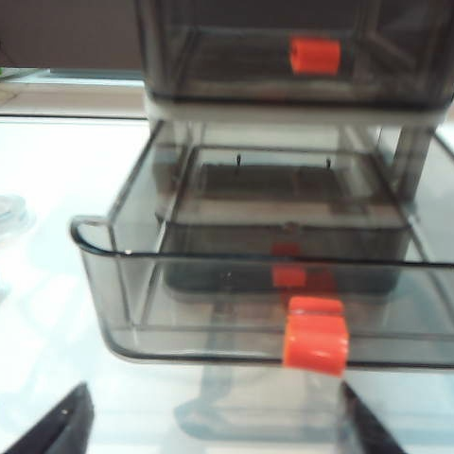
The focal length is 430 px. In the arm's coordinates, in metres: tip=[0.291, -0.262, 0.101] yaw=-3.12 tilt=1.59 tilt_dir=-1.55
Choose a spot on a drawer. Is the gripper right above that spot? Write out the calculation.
Drawer: at (315, 342)
Spot straight below the gripper: below the image
Offset right in the image ≈ 0.024 m
Offset up in the image ≈ 0.015 m
Image right, in the arm's axes = (cos(yaw), sin(yaw)) = (cos(-3.12), sin(-3.12)) = (-1.000, -0.022)
Image up, in the arm's axes = (-sin(yaw), cos(yaw)) = (0.022, -1.000)
Move = offset right × image right + offset up × image up = 0.024 × (-1.000, -0.022) + 0.015 × (0.022, -1.000) = (-0.024, -0.016) m
Target = tip + move = (0.291, -0.262) + (-0.024, -0.016) = (0.267, -0.278) m
Length of the move = √((-0.024)² + (-0.016)²) = 0.029 m
Lined up (within 0.02 m)? 0.029 ≥ 0.02, so no
